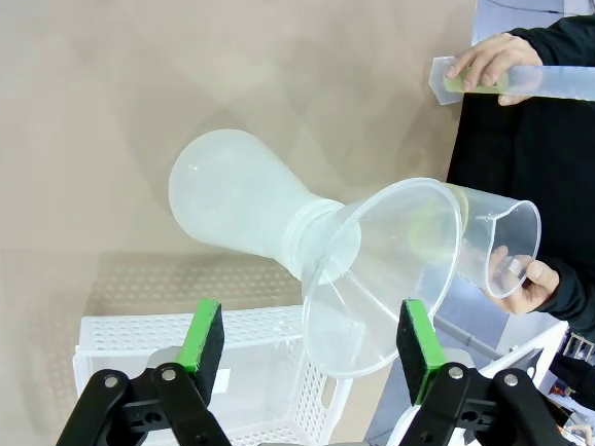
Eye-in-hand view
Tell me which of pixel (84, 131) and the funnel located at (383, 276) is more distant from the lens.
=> Pixel (84, 131)
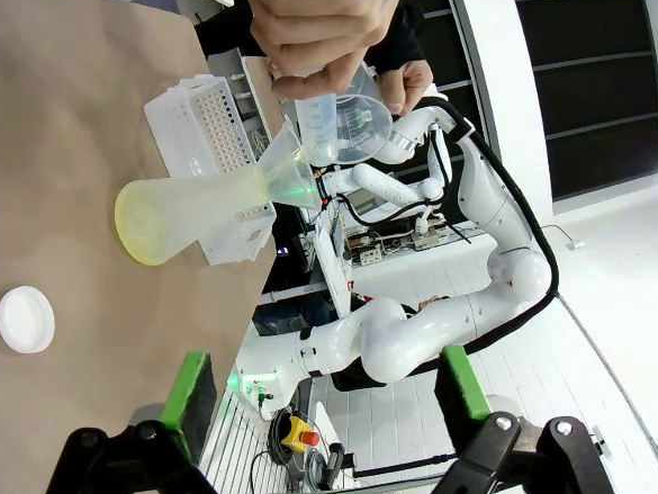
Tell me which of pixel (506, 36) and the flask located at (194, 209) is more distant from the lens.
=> Pixel (506, 36)
